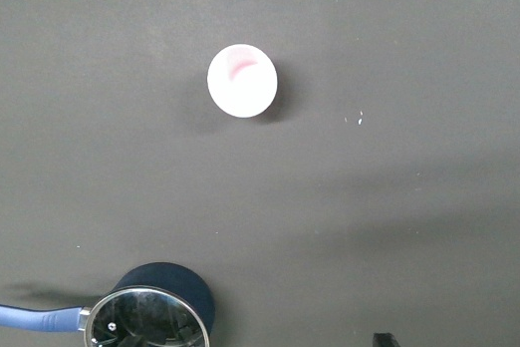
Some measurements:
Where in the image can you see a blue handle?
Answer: x=24, y=316
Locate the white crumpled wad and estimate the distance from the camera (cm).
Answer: The camera can't see the white crumpled wad from here.
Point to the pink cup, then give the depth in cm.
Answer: x=242, y=81, 46.6 cm
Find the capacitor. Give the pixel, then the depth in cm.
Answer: I can't find the capacitor in this picture.
